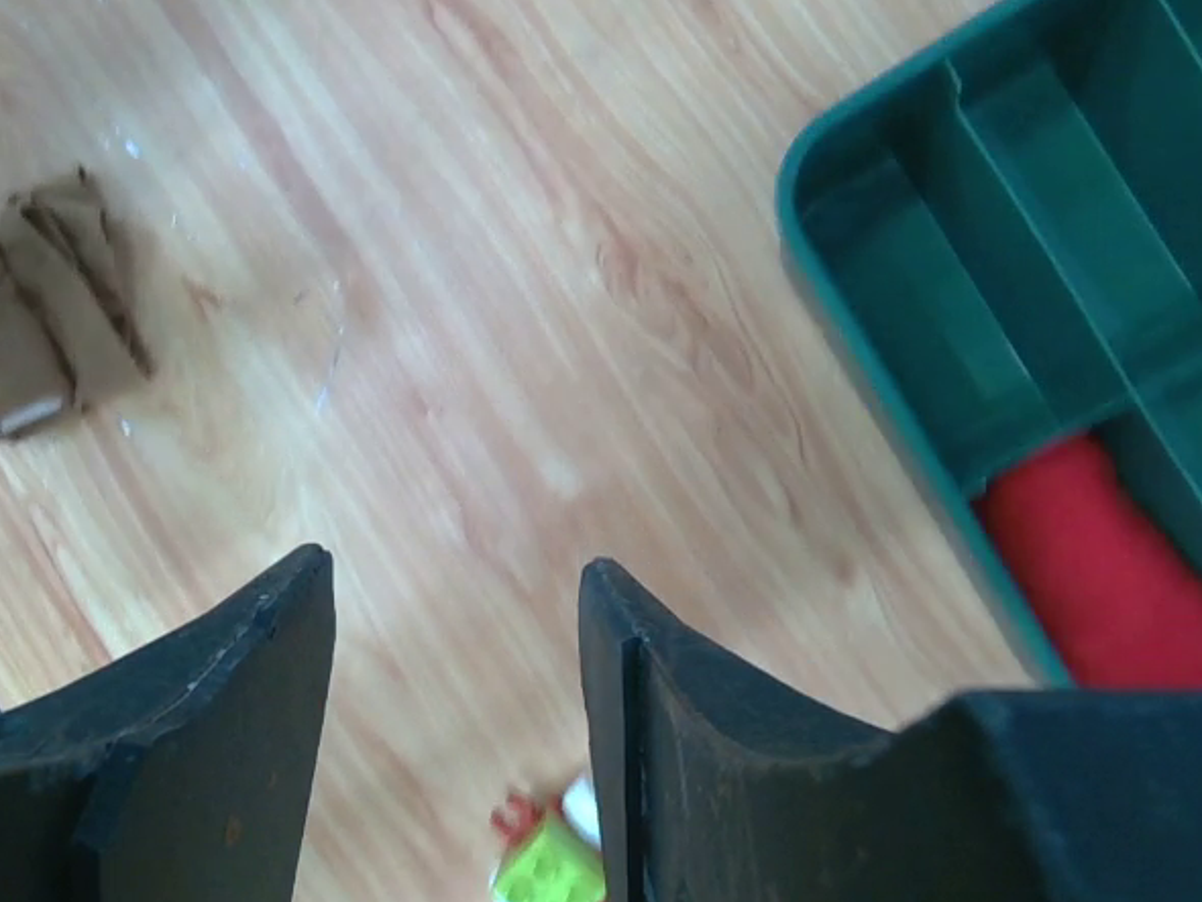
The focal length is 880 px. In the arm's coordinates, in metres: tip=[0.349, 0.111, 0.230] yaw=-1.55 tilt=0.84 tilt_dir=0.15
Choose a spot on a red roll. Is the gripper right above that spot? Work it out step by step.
Red roll: pixel (1109, 571)
Going straight down, the gripper lands at: (552, 484)
Gap right in the image: about 0.182 m
Gap up in the image: about -0.022 m
Image right, in the arm's axes = (cos(yaw), sin(yaw)) = (cos(-1.55), sin(-1.55)) = (0.021, -1.000)
Image up, in the arm's axes = (-sin(yaw), cos(yaw)) = (1.000, 0.021)
Move = gap right * image right + gap up * image up = 0.182 * (0.021, -1.000) + (-0.022) * (1.000, 0.021) = (-0.018, -0.182) m
New position = tip + move = (0.349, 0.111) + (-0.018, -0.182) = (0.331, -0.071) m
Distance to move = sqrt((-0.018)^2 + (-0.182)^2) = 0.183 m
Lined up (within 0.02 m)? 0.183 >= 0.02, so no
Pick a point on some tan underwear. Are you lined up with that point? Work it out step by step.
Tan underwear: pixel (29, 336)
Going straight down, the gripper lands at: (552, 484)
Gap right in the image: about -0.231 m
Gap up in the image: about 0.065 m
Image right, in the arm's axes = (cos(yaw), sin(yaw)) = (cos(-1.55), sin(-1.55)) = (0.021, -1.000)
Image up, in the arm's axes = (-sin(yaw), cos(yaw)) = (1.000, 0.021)
Move = gap right * image right + gap up * image up = -0.231 * (0.021, -1.000) + 0.065 * (1.000, 0.021) = (0.060, 0.232) m
New position = tip + move = (0.349, 0.111) + (0.060, 0.232) = (0.409, 0.343) m
Distance to move = sqrt(0.060^2 + 0.232^2) = 0.240 m
Lined up (within 0.02 m)? 0.240 >= 0.02, so no
